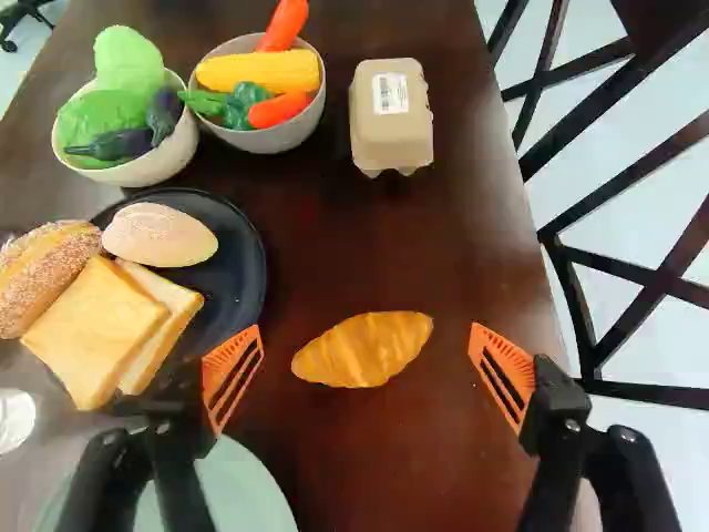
Relative to the camera, the small tan carton @ [392, 116] sits at a depth of 283mm.
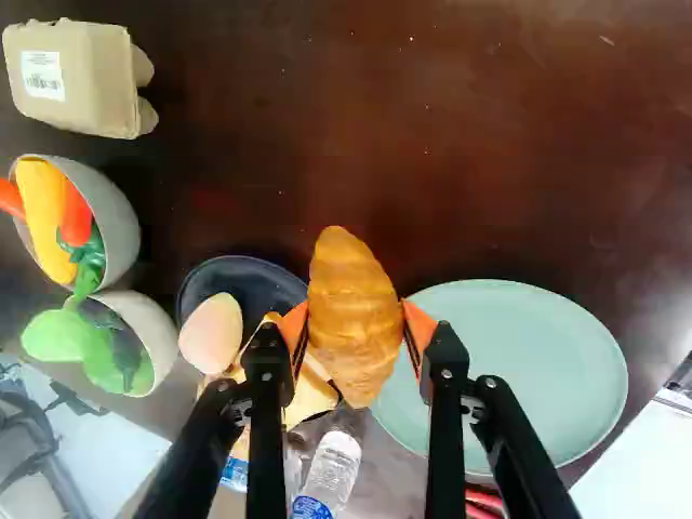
Relative to the camera, the round dark plate @ [225, 263] sits at a depth of 298mm.
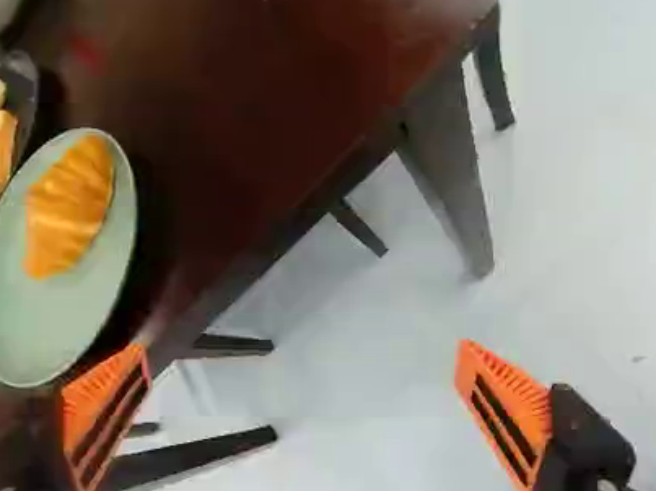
Relative to the camera, the pale green plate @ [34, 311] sits at a depth of 349mm.
